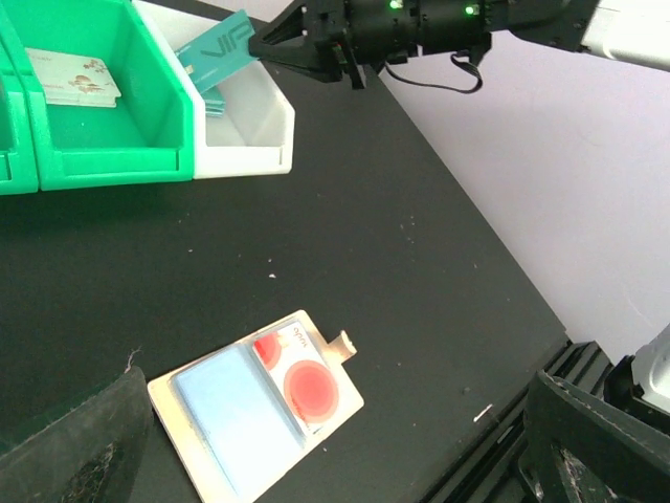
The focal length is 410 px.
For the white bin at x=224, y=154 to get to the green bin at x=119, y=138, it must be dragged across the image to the left.
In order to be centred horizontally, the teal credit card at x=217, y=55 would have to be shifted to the right.
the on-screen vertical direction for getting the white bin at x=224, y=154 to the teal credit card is up
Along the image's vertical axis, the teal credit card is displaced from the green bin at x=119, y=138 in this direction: up.
